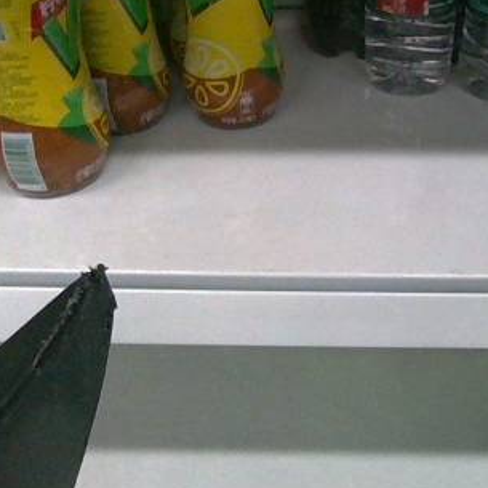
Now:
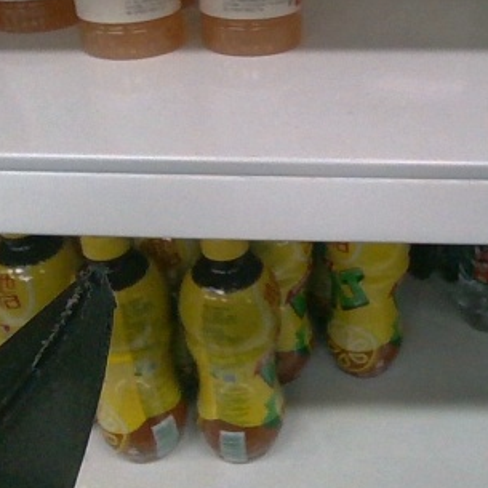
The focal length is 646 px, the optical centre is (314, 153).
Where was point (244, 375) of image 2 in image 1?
[15, 27]
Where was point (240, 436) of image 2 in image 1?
[27, 139]
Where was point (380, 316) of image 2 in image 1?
[240, 21]
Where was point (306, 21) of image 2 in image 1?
out of view
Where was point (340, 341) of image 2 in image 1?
[194, 68]
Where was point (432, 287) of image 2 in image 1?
[340, 61]
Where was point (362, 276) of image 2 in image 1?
out of view
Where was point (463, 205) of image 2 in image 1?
out of view
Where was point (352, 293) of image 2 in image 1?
out of view
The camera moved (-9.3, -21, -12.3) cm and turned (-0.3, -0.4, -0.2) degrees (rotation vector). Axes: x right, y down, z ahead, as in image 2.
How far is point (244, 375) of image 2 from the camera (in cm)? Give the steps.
Match in image 1: (15, 27)
Lens distortion: small
With the camera's turn undone = (15, 27) rotated by (0.3, 0.4, 0.2) degrees = (21, 23)
Disparity in y = 23 − 375 = -352 px
Pixels from centre = 23 − 153 = -130 px
Depth = (focal length × move down − pixels from centre × move ahead) / disparity = (646 × (-21) − (-130) × (-12.3)) / (-352) = (-13566 − 1599) / (-352) = -15165 / (-352) = 43.1 cm
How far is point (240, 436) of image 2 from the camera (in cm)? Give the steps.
Match in image 1: (27, 139)
Lens distortion: small
With the camera's turn undone = (27, 139) rotated by (0.3, 0.4, 0.2) degrees = (32, 135)
Disparity in y = 135 − 436 = -301 px
Pixels from centre = 135 − 153 = -18 px
Depth = (focal length × move down − pixels from centre × move ahead) / disparity = (646 × (-21) − (-18) × (-12.3)) / (-301) = (-13566 − 221.4) / (-301) = -13787.4 / (-301) = 45.8 cm
